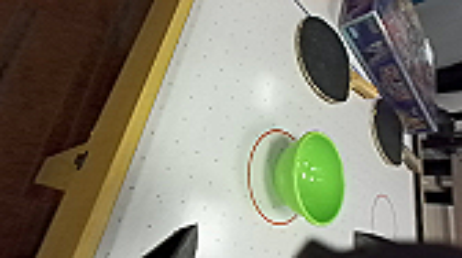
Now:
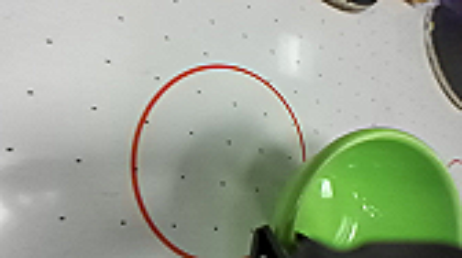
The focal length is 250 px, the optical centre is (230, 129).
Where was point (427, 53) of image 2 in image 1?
[370, 128]
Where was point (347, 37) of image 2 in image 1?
[330, 117]
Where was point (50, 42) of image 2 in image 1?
[226, 117]
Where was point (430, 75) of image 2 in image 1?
[371, 141]
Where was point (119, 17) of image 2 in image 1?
[246, 107]
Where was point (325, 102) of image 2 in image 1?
hidden
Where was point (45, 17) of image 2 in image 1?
[226, 107]
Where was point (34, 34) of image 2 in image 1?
[223, 114]
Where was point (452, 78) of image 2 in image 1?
[383, 144]
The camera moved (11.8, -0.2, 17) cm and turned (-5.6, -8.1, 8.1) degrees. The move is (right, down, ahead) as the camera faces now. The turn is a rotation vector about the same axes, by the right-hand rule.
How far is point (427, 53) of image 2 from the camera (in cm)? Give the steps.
In image 1: (370, 128)
Lens distortion: small
Corrected for the turn = (370, 128) rotated by (5.6, 8.1, -8.1) degrees = (419, 78)
Disparity in y = 78 - 53 = 25 px
Pixels from centre = 78 - 129 = -51 px
Depth = (focal length · move down - pixels from centre · move ahead) / disparity = (250 · (-0.2) - (-51) · 17) / 25 = (-50 - (-867)) / 25 = 817 / 25 = 32.7 cm
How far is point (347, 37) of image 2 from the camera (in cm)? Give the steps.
In image 1: (330, 117)
Lens distortion: small
Corrected for the turn = (330, 117) rotated by (5.6, 8.1, -8.1) degrees = (370, 73)
Disparity in y = 73 - 37 = 36 px
Pixels from centre = 73 - 129 = -56 px
Depth = (focal length · move down - pixels from centre · move ahead) / disparity = (250 · (-0.2) - (-56) · 17) / 36 = (-50 - (-952)) / 36 = 902 / 36 = 25.1 cm
